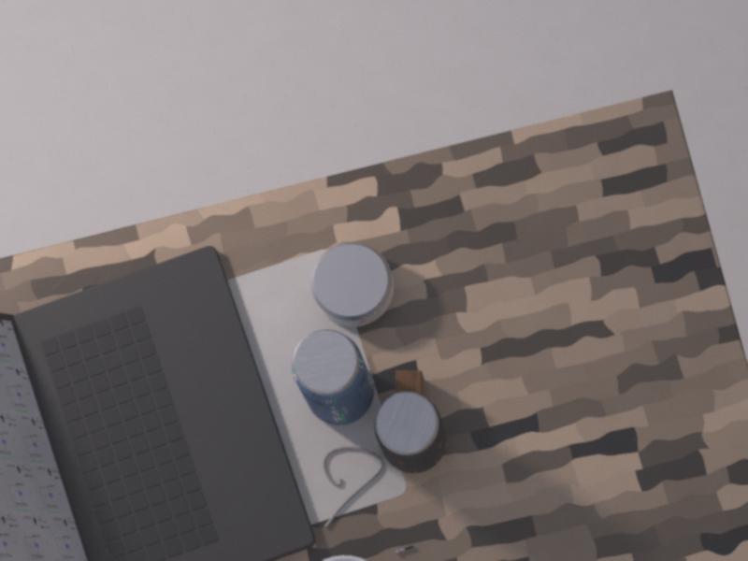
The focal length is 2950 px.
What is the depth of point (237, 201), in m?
3.127
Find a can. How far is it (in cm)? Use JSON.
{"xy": [352, 284], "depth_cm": 305.6}
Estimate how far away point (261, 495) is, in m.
3.032
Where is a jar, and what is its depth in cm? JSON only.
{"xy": [410, 432], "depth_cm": 294.3}
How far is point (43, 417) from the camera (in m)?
3.070
